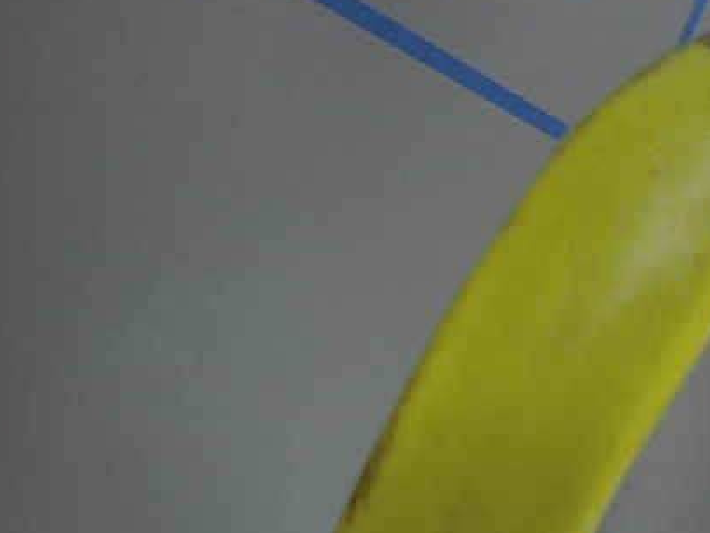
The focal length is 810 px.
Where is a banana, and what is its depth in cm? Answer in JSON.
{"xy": [582, 318], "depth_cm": 10.4}
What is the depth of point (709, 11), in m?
0.47
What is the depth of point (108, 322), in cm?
34.4
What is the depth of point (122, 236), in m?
0.33
